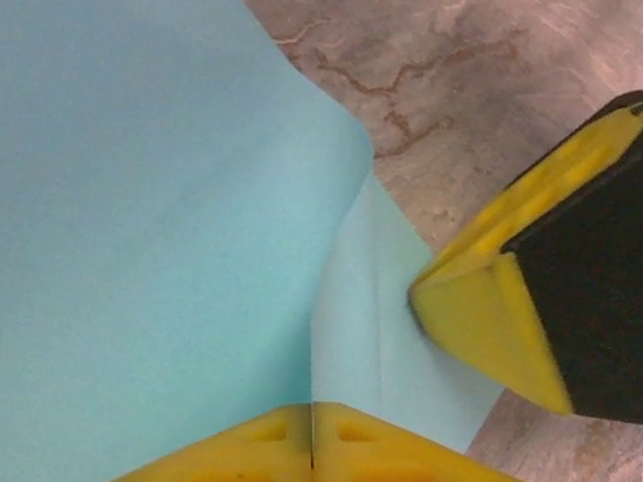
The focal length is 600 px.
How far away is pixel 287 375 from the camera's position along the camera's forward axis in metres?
0.128

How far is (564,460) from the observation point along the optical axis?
171mm

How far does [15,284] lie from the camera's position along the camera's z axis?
10.2 centimetres

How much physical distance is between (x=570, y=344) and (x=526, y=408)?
0.200ft

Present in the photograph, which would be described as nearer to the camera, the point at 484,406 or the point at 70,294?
the point at 70,294

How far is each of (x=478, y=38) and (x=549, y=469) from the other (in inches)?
4.81

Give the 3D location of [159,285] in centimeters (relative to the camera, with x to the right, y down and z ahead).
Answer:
(-3.2, 0.9, 11.6)

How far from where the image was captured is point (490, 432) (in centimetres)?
15.8

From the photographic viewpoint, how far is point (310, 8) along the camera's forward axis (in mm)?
140

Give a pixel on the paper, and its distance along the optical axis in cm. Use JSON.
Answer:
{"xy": [65, 138], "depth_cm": 10.8}

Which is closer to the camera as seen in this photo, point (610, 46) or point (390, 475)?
point (390, 475)

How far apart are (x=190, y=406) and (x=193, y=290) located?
0.074 feet

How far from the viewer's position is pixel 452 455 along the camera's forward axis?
0.243 feet

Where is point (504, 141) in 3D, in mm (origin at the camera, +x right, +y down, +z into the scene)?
(52, -29, 171)

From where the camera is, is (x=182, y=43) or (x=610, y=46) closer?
(x=182, y=43)

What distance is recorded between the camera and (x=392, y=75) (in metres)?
0.151

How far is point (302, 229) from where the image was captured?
133 millimetres
